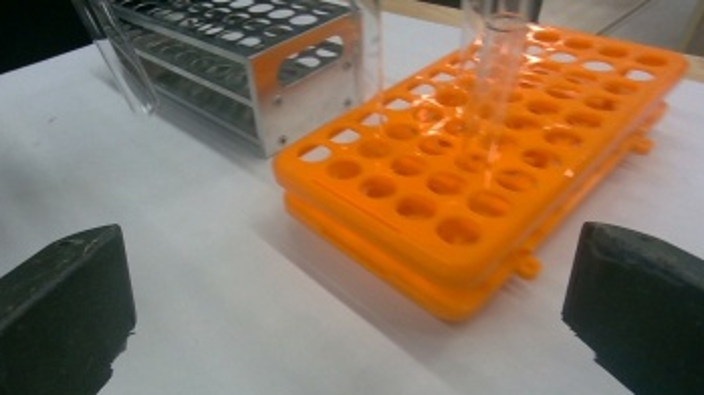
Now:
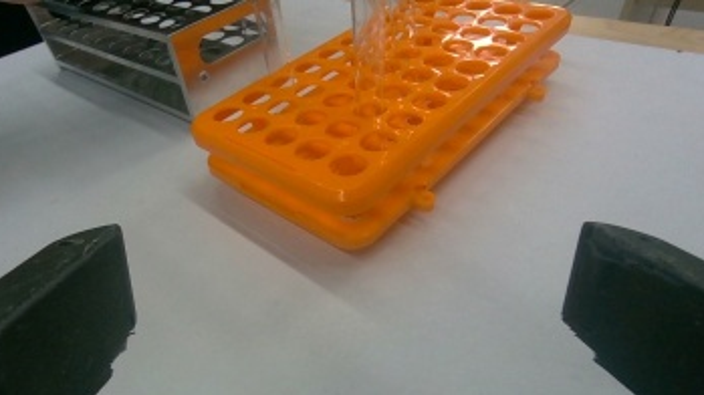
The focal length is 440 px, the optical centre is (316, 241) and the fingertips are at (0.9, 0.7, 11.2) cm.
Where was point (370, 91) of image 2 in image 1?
[472, 139]
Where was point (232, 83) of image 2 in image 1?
[306, 108]
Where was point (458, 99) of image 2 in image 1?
[576, 158]
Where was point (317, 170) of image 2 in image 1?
[423, 233]
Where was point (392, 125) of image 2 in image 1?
[502, 184]
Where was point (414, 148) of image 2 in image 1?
[532, 214]
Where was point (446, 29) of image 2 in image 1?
[547, 69]
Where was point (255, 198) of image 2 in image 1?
[337, 246]
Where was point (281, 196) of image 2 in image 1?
[372, 252]
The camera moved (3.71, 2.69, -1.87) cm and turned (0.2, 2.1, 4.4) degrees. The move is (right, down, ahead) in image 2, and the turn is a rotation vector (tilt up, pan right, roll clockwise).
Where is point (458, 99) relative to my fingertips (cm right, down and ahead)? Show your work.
Match in image 1: (576, 158)
Lens distortion: small
Corrected for the turn = (576, 158) rotated by (-0.2, -2.1, -4.4) degrees = (548, 143)
Parallax in x = 548 - 458 = 90 px
Pixels from centre = 548 - 316 = 232 px
Depth = (focal length * move right - pixels from centre * move ahead) / parallax = (440 * 3.71 - 232 * (-1.87)) / 90 = (1632.4 - (-433.84)) / 90 = 2066.24 / 90 = 23.0 cm
Right of the camera = (x - centre x) * depth / focal length = (458 - 316) * 23.0 / 440 = 7.4 cm
Down from the camera = (y - centre y) * depth / focal length = (99 - 241) * 23.0 / 440 = -7.4 cm
Offset = (right, down, depth) - fingertips = (7.4, -7.4, 23.0) - (0.9, 0.7, 11.2) = (6.5, -8.1, 11.8) cm
Would the fingertips close on that exact spot? no
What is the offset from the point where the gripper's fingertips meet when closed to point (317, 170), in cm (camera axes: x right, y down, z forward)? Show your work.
Match in image 1: (423, 233)
Lens distortion: small
Corrected for the turn = (423, 233) rotated by (-0.2, -2.1, -4.4) degrees = (405, 227)
Parallax in x = 405 - 317 = 88 px
Pixels from centre = 405 - 316 = 89 px
Depth = (focal length * move right - pixels from centre * move ahead) / parallax = (440 * 3.71 - 89 * (-1.87)) / 88 = (1632.4 - (-166.43)) / 88 = 1798.83 / 88 = 20.4 cm
Right of the camera = (x - centre x) * depth / focal length = (317 - 316) * 20.4 / 440 = 0.0 cm
Down from the camera = (y - centre y) * depth / focal length = (170 - 241) * 20.4 / 440 = -3.3 cm
Offset = (right, down, depth) - fingertips = (0.0, -3.3, 20.4) - (0.9, 0.7, 11.2) = (-0.9, -4.0, 9.2) cm
Would the fingertips close on that exact spot? no
